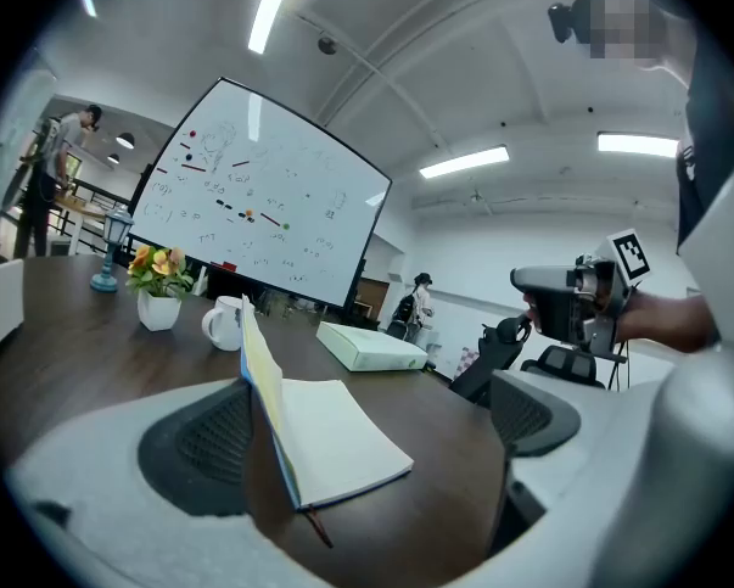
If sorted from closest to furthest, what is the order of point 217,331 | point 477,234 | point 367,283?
1. point 217,331
2. point 477,234
3. point 367,283

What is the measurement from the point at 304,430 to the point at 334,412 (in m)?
0.06

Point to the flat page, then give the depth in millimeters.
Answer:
(337, 426), 221 millimeters

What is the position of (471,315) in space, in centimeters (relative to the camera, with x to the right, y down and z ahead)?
(174.7, 37.3, 280.9)

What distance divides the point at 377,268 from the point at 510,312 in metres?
3.15

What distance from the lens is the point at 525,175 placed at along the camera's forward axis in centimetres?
184.1

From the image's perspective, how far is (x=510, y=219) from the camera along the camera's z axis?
2.51m

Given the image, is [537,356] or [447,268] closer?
[537,356]

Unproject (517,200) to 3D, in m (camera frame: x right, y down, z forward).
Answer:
(2.311, -1.441, 2.141)

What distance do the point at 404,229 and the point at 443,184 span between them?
48.07 inches

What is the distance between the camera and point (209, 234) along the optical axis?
64.6 centimetres

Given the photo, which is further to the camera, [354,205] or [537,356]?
[537,356]

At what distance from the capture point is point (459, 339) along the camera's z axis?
2.86 m

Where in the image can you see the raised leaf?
(255, 359)

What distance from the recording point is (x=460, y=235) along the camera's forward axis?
3205mm

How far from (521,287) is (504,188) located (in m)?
3.33

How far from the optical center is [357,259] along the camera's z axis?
1069 mm

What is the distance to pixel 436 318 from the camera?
329.0 centimetres

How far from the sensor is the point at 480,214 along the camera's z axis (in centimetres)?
296.3
